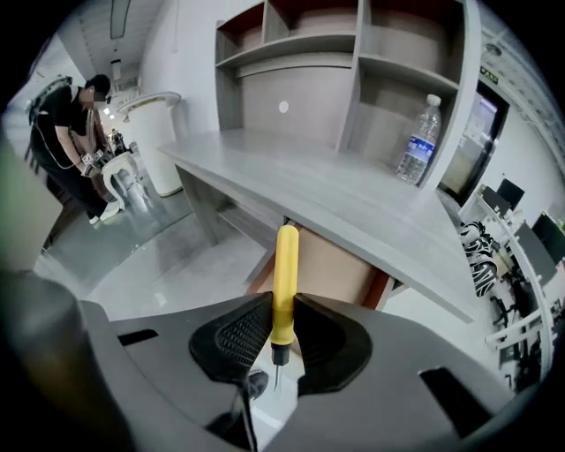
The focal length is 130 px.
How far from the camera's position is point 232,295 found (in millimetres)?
720

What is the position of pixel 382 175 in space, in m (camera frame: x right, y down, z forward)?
(0.220, -0.116, 0.246)

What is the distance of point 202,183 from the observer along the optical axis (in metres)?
0.65

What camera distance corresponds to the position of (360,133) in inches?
14.07

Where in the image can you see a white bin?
(155,132)

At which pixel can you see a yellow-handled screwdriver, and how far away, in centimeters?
[284, 274], 10.6 centimeters

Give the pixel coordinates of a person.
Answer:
(66,132)

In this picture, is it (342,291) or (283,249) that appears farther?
(342,291)

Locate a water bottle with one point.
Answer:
[418,141]

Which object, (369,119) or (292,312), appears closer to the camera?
(292,312)

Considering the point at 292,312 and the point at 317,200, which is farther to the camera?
the point at 317,200

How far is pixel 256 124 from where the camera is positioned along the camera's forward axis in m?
0.58

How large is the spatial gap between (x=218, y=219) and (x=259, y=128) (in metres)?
0.62

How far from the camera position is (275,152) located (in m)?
0.28

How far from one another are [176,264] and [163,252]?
0.466 ft

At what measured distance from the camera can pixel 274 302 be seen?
0.10 m

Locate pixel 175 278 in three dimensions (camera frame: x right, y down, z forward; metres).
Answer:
(-0.733, 0.348, 0.720)

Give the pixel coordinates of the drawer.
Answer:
(332, 266)

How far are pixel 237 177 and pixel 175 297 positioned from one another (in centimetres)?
93.1

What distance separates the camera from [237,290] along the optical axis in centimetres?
74.5

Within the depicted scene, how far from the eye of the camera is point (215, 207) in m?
0.80

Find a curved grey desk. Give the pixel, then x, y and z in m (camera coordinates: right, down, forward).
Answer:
(335,195), at (0.065, -0.039, 0.157)

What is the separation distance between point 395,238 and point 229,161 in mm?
281
